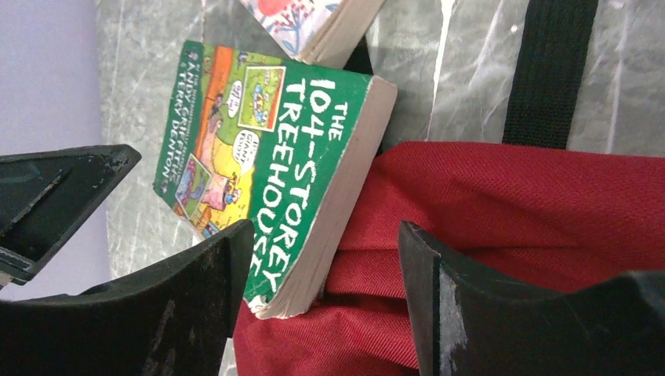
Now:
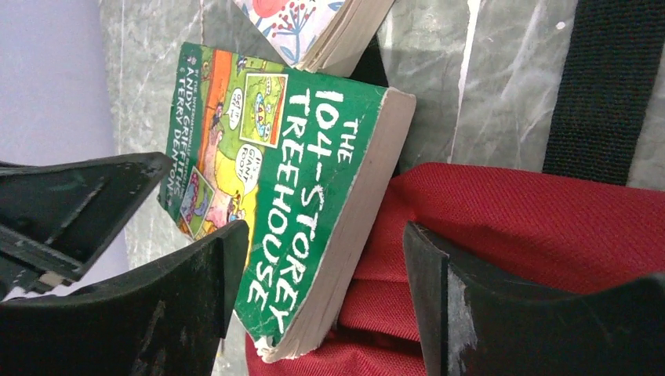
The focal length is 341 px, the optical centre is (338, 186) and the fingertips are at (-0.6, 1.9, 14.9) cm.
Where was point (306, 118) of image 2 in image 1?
[301, 104]
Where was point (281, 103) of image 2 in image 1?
[279, 92]
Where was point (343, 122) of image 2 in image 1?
[334, 106]
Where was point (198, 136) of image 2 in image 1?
[197, 126]
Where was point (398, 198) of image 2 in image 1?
[380, 172]
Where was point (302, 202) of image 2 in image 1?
[295, 177]
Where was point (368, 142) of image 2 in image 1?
[355, 121]
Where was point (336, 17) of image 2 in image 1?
[331, 17]
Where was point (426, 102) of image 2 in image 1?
[407, 92]
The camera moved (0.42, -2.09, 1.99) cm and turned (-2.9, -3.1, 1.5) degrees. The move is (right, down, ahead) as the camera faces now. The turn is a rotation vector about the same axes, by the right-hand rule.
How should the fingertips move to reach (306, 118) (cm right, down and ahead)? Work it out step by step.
Match in image 1: (301, 104)
Lens distortion: small
Without the rotation = (301, 104) rotated by (2.9, 3.1, -1.5) degrees = (317, 87)
Shift in y = 87 - 118 = -31 px
Pixels from centre = 87 - 186 = -99 px
Depth = (focal length * move down - pixels from centre * move ahead) / shift = (341 * (-2.09) - (-99) * 1.99) / (-31) = (-712.69 - (-197.01)) / (-31) = -515.68 / (-31) = 16.6 cm
Right of the camera = (x - centre x) * depth / focal length = (306 - 338) * 16.6 / 341 = -1.6 cm
Down from the camera = (y - centre y) * depth / focal length = (118 - 186) * 16.6 / 341 = -3.3 cm
From the fingertips = (right, down, depth) - fingertips = (-1.6, -3.3, 16.6) - (-0.6, 1.9, 14.9) = (-1.0, -5.2, 1.7) cm
Between the fingers? no
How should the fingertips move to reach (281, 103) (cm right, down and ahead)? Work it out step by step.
Match in image 1: (279, 92)
Lens distortion: small
Without the rotation = (279, 92) rotated by (2.9, 3.1, -1.5) degrees = (294, 75)
Shift in y = 75 - 103 = -28 px
Pixels from centre = 75 - 186 = -111 px
Depth = (focal length * move down - pixels from centre * move ahead) / shift = (341 * (-2.09) - (-111) * 1.99) / (-28) = (-712.69 - (-220.89)) / (-28) = -491.8 / (-28) = 17.6 cm
Right of the camera = (x - centre x) * depth / focal length = (281 - 338) * 17.6 / 341 = -2.9 cm
Down from the camera = (y - centre y) * depth / focal length = (103 - 186) * 17.6 / 341 = -4.3 cm
From the fingertips = (right, down, depth) - fingertips = (-2.9, -4.3, 17.6) - (-0.6, 1.9, 14.9) = (-2.3, -6.2, 2.7) cm
Between the fingers? no
